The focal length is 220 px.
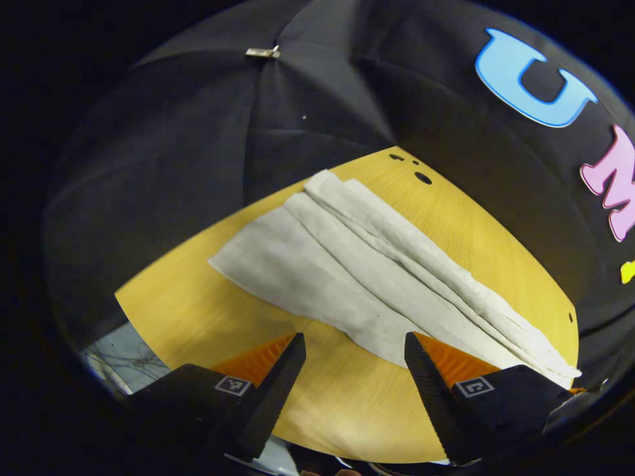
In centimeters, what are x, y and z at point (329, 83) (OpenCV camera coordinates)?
(0.5, -49.3, 44.7)

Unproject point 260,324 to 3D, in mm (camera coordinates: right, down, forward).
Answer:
(-51, 81, 162)

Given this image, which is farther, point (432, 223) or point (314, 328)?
point (432, 223)

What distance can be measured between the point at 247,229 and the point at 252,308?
9.6cm

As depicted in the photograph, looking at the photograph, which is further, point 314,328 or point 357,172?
point 357,172

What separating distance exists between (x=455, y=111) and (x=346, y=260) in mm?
566

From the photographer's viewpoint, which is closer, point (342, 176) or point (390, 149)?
point (342, 176)

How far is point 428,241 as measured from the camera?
295 mm

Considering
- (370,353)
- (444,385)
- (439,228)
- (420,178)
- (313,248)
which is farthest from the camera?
(420,178)

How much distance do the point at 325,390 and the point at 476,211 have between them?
60.8 centimetres

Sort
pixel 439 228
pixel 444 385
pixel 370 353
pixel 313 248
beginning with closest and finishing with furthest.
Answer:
pixel 444 385, pixel 370 353, pixel 313 248, pixel 439 228

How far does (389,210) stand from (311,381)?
29.3 cm

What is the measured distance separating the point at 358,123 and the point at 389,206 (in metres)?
0.407

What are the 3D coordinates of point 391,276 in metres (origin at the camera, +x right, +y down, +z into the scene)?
(0.083, 0.050, 0.226)

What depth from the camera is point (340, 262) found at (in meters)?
0.224

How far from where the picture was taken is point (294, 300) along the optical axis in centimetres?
18.5

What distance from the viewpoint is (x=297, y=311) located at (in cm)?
17.9

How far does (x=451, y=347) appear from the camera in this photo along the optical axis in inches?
3.70

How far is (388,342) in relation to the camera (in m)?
0.171

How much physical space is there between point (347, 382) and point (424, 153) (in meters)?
0.676

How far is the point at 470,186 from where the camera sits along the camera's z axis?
0.515 m

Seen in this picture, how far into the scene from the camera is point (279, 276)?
0.197 meters

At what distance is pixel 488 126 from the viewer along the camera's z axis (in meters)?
0.357
